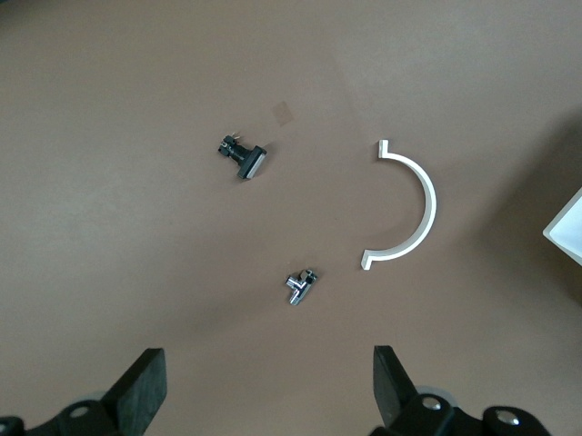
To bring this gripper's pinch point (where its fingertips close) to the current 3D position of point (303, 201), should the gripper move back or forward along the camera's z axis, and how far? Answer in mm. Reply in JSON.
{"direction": "forward", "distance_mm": 368}

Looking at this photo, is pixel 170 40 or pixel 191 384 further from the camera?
pixel 191 384

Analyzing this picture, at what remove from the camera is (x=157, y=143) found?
51.7cm

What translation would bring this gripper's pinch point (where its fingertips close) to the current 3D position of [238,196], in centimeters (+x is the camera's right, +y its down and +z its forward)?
(-7.3, -10.0, 36.8)

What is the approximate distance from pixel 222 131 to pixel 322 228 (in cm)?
20.7

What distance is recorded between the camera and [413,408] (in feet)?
0.341

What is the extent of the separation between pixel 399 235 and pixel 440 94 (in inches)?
8.37

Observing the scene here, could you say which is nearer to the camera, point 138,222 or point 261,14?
point 261,14

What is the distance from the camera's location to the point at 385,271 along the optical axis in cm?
55.3

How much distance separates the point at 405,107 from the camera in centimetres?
50.6

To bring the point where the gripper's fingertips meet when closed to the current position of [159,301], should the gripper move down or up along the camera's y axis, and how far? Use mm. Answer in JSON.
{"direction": "down", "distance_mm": 65}

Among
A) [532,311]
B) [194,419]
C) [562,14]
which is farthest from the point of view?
[194,419]

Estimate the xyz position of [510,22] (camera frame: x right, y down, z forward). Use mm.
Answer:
(300, -276, 483)

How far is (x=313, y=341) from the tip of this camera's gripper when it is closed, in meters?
0.436

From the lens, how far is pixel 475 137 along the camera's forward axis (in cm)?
51.3

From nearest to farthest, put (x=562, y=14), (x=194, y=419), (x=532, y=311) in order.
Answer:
(x=562, y=14), (x=532, y=311), (x=194, y=419)

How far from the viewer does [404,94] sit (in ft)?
1.648

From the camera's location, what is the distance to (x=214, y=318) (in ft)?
1.870

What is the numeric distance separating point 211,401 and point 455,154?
0.562 m

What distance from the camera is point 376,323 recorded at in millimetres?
570

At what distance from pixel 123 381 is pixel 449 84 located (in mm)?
534

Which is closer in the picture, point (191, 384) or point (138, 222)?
point (138, 222)

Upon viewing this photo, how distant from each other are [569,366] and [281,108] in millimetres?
632

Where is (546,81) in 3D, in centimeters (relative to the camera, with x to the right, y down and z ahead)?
(35.9, -20.0, 49.7)

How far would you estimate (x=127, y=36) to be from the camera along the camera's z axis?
489 mm

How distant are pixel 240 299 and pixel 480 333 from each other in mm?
396

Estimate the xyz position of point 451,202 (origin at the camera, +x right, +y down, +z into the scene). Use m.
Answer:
(0.239, -0.030, 0.532)
